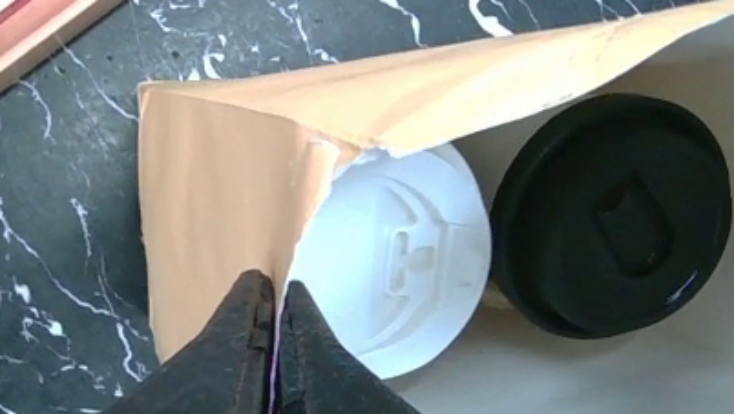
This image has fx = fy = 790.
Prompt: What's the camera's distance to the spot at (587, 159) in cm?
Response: 24.7cm

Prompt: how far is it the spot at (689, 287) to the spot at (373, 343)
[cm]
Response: 11.7cm

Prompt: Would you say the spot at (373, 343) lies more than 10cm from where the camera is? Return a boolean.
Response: true

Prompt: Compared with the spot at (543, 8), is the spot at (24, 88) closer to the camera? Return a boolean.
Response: true

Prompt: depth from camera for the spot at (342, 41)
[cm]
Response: 38.7cm

